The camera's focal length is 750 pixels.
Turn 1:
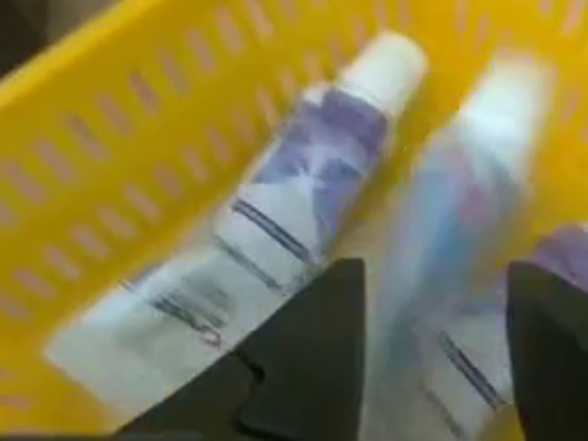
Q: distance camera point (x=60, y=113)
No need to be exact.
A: 140 millimeters
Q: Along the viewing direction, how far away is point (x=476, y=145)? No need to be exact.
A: 142 millimeters
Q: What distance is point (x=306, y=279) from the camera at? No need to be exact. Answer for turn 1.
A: 158 millimeters
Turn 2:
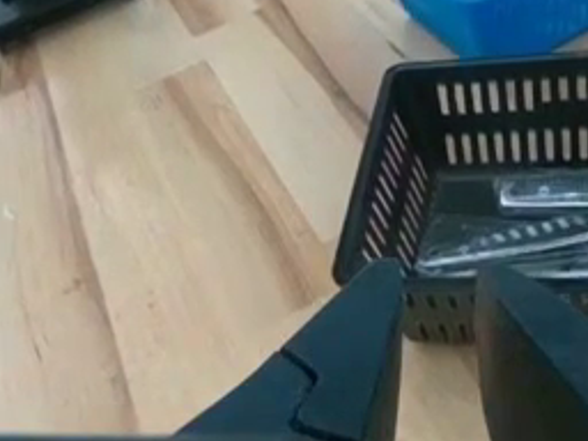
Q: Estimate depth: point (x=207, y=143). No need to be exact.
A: 389 millimeters
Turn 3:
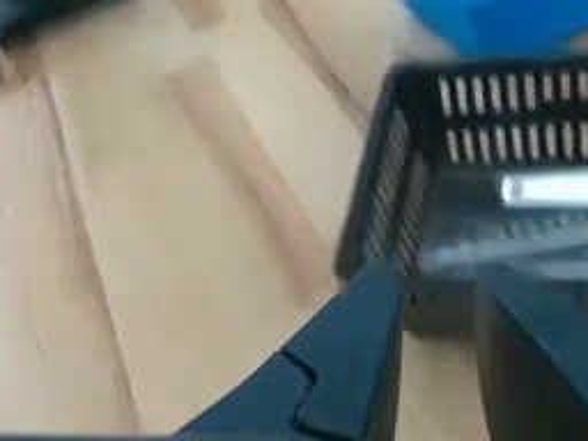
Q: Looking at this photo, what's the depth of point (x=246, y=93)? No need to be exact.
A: 408 millimeters
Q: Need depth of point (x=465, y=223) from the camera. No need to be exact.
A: 295 millimeters
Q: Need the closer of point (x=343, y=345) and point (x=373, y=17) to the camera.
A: point (x=343, y=345)
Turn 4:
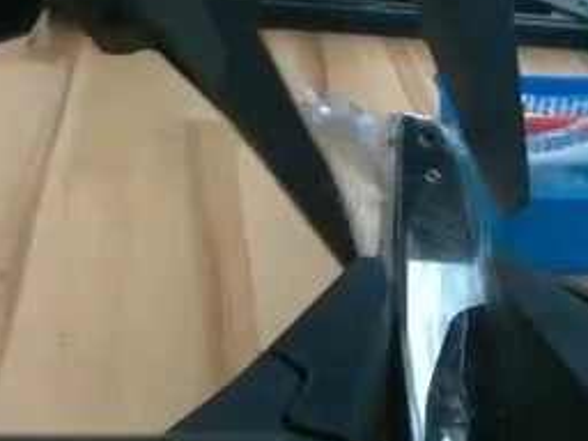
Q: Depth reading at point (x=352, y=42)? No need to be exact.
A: 537 millimeters
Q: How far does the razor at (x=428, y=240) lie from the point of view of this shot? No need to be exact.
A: 109 millimeters
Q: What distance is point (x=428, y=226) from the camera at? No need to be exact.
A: 110 millimeters
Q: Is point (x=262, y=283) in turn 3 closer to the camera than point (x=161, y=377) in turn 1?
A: nope
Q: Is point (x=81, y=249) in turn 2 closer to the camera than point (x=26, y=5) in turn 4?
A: nope
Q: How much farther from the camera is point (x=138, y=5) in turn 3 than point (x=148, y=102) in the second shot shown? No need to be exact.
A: 80 millimeters
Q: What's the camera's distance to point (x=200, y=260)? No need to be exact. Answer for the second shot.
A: 334 millimeters
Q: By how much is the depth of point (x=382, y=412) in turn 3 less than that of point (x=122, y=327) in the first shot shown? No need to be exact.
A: 86 millimeters
